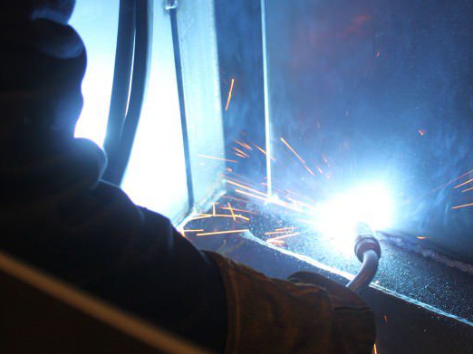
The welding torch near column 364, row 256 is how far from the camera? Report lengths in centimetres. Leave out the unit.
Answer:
106.3
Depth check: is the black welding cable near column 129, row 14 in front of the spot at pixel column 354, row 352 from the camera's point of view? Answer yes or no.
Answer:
no
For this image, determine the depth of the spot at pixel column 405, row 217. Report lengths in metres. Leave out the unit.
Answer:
1.207
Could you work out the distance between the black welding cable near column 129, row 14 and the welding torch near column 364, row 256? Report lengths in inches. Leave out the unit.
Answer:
16.5
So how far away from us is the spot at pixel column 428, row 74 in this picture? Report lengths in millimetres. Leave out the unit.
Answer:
1103
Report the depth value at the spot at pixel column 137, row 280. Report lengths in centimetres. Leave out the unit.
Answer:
66.6
